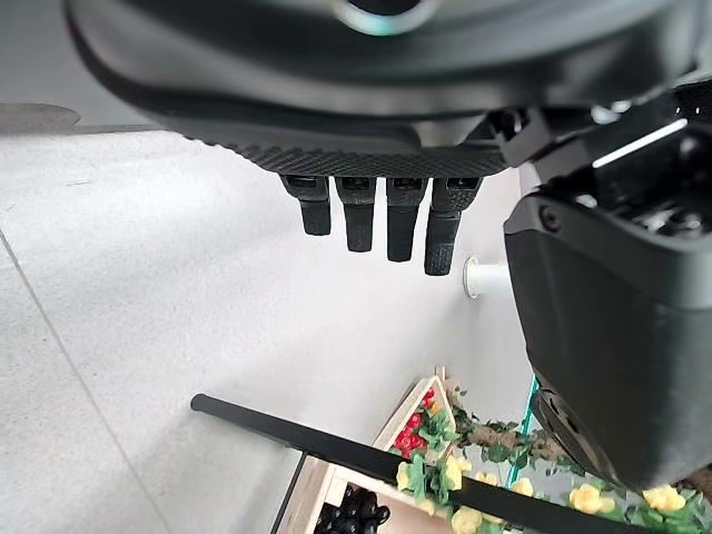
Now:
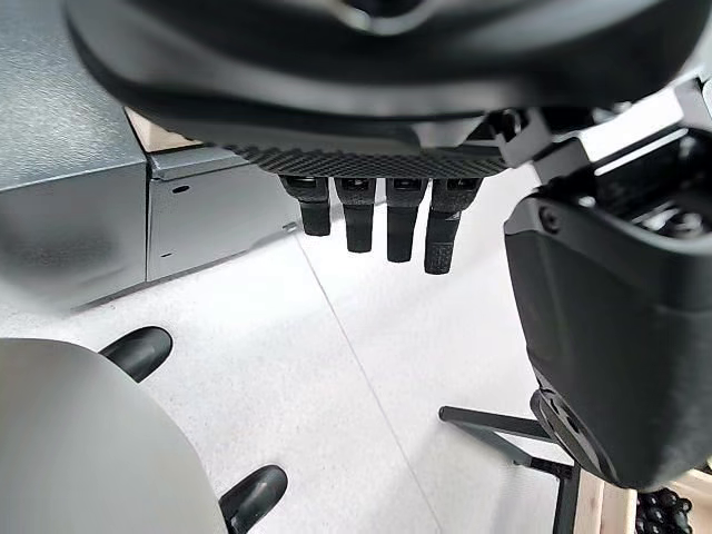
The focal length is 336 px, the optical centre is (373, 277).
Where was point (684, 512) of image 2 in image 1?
[377, 524]
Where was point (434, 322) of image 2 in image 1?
[206, 294]
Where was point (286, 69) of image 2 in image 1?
on the gripper
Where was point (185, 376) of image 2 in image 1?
out of view
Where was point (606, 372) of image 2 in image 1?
on the gripper
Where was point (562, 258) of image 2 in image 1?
on the gripper
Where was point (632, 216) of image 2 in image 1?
on the gripper
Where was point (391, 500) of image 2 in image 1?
[92, 510]
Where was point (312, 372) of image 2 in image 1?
out of view
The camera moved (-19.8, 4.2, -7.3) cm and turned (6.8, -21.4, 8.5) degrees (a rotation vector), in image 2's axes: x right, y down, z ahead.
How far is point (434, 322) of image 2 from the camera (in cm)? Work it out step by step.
Match in image 1: (206, 294)
Lens distortion: small
Without the rotation = (206, 294) rotated by (-6.8, 21.4, -8.5) degrees = (348, 345)
Disparity in x = 348 - 434 = -86 px
Pixels from centre = 348 - 373 = -25 px
Depth = (focal length * move right - pixels from centre * move ahead) / disparity = (336 * (-19.8) - (-25) * (-7.3)) / (-86) = (-6652.8 - 182.5) / (-86) = -6835.3 / (-86) = 79.5 cm
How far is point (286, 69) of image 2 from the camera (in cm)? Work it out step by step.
Match in image 1: it moves with the camera, so can't triangulate
Depth ~ 4.7 cm
